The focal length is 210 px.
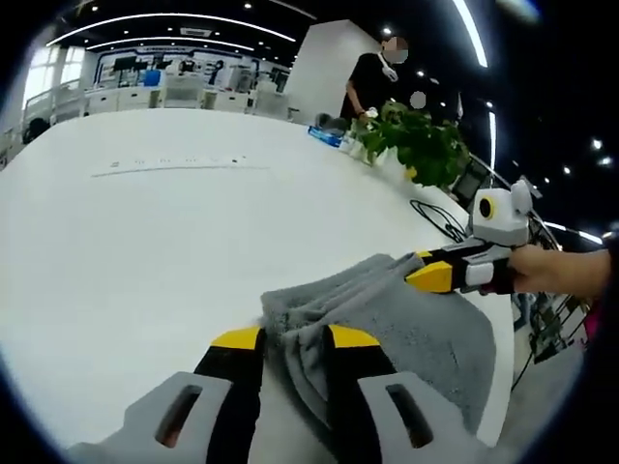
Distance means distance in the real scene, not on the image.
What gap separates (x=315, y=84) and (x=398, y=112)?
115.83 inches

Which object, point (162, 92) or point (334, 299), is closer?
point (334, 299)

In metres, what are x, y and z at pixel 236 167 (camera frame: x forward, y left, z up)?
(0.300, 0.106, 0.107)

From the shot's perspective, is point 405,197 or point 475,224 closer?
point 475,224

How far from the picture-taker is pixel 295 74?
9.539 ft

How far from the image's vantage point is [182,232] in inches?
6.33

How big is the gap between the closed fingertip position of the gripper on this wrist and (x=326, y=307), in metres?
0.02

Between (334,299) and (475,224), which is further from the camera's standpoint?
(475,224)

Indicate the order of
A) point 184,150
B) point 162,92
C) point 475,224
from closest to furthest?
1. point 475,224
2. point 184,150
3. point 162,92

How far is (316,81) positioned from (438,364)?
361.0cm

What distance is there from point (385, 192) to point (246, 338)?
0.50 meters

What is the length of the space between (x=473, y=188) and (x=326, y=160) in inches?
236.72

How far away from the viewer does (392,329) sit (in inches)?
4.97

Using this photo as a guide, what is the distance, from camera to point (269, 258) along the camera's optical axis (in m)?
0.18

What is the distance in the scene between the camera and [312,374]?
0.290ft

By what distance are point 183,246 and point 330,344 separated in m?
0.14

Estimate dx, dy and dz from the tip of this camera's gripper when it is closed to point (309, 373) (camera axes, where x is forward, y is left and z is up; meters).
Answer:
(-0.035, -0.005, -0.021)

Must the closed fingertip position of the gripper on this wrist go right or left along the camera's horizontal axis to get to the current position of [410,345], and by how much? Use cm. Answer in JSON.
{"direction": "right", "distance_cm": 7.9}

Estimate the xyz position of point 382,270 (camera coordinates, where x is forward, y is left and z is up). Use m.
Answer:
(0.181, -0.074, -0.033)

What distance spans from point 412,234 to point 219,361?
14.89 inches

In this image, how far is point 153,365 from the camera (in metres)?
0.07

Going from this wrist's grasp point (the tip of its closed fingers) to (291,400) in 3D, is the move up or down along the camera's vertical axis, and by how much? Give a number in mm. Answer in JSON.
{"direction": "down", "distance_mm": 46}

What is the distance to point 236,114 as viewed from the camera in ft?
2.32

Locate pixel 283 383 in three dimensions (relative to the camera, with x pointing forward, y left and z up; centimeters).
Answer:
(9.9, 1.2, -8.8)

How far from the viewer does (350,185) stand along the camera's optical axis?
42.5 cm

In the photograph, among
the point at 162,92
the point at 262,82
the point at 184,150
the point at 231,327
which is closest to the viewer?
the point at 231,327

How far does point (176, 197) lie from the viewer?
19.3 cm
